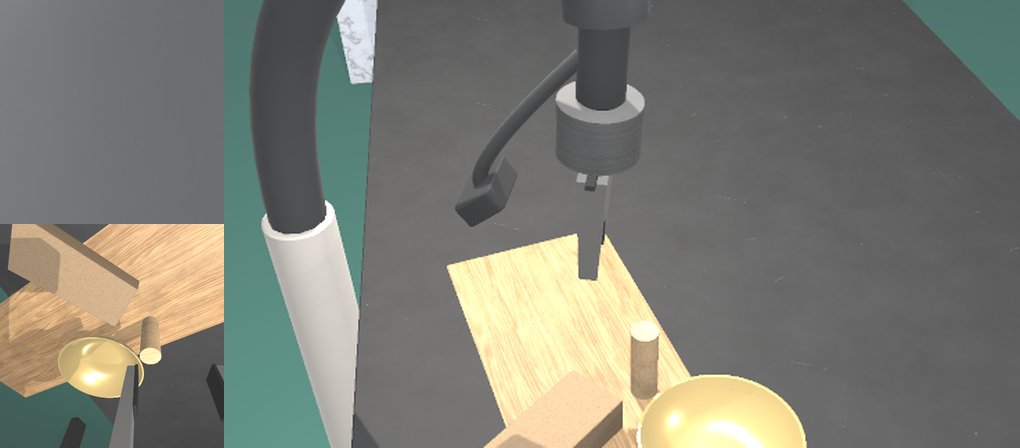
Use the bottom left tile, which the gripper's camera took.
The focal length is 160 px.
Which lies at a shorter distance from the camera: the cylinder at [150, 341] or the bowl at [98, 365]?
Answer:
the cylinder
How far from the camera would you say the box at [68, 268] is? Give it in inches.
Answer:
8.0 inches
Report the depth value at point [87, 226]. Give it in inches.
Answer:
8.3 inches
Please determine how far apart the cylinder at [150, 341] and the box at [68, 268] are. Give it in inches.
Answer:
5.3 inches
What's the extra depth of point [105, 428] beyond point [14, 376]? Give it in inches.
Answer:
79.9 inches
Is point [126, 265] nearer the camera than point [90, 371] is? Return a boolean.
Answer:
true
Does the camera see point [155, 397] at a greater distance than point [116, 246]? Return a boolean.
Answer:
true
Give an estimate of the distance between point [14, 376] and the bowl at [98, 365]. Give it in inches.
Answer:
8.7 inches
